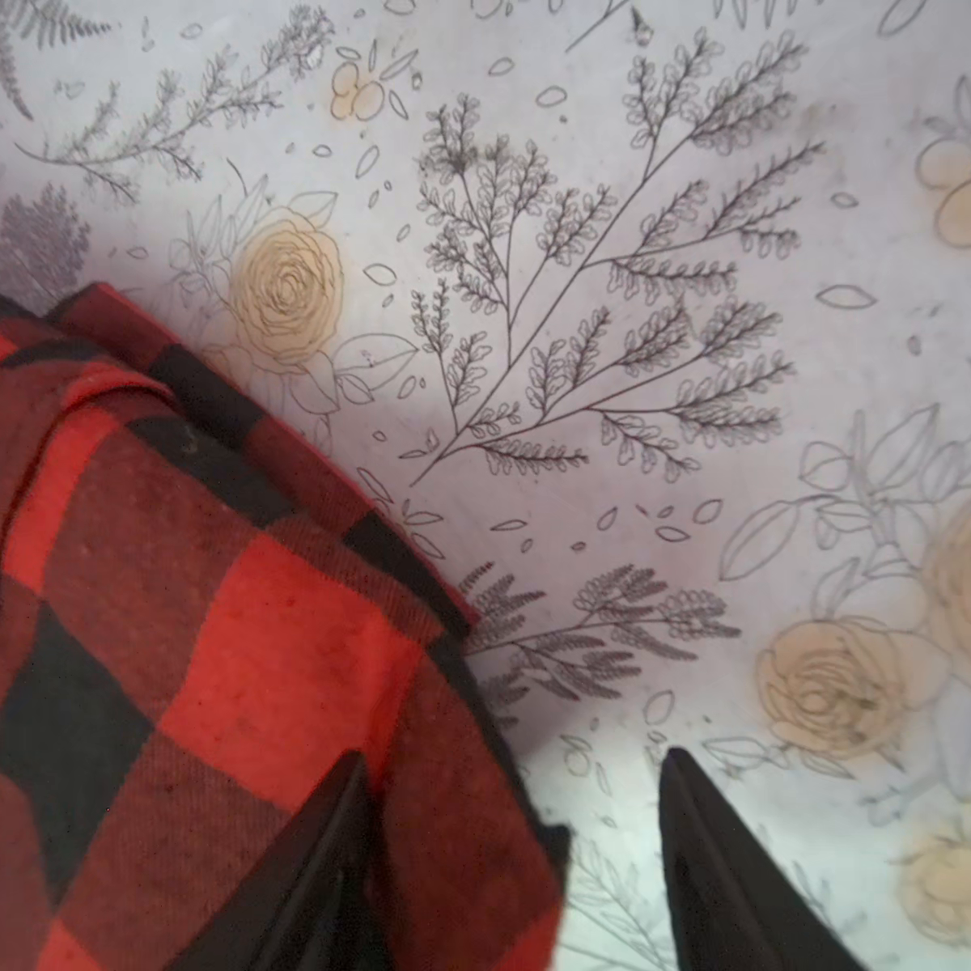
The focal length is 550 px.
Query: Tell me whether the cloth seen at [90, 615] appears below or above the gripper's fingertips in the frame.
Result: Above.
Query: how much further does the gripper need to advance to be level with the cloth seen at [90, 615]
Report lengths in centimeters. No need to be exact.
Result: 3 cm.
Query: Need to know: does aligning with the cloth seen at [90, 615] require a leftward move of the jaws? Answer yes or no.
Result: Yes.
